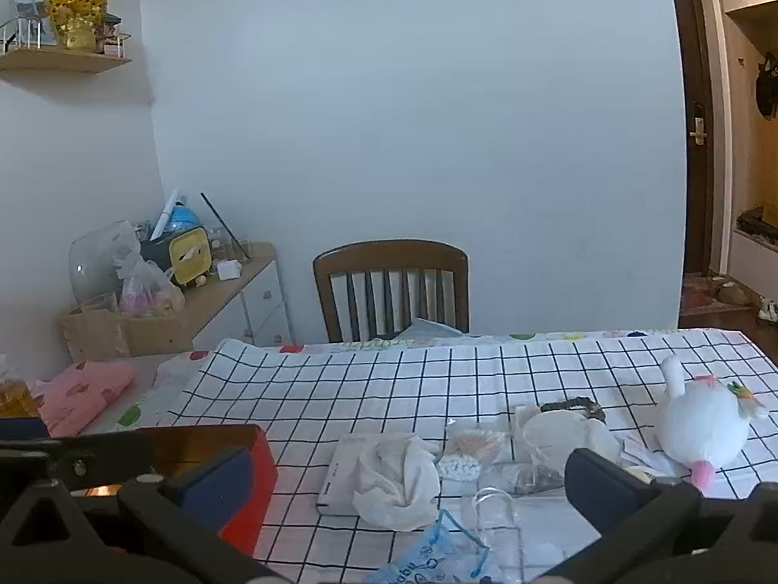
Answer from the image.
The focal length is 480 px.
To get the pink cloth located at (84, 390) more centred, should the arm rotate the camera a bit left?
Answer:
yes
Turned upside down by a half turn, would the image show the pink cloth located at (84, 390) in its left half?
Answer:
no
